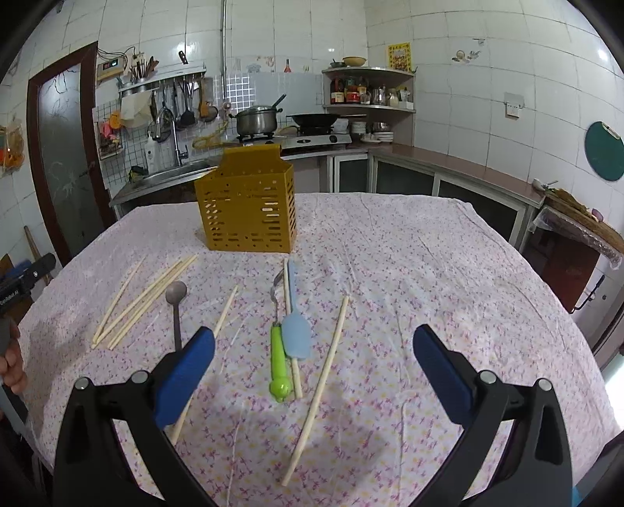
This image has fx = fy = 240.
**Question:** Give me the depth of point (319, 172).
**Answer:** About 1402 millimetres.

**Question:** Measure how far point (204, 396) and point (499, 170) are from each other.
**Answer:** About 1808 millimetres.

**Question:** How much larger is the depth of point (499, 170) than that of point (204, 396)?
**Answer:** About 984 millimetres.

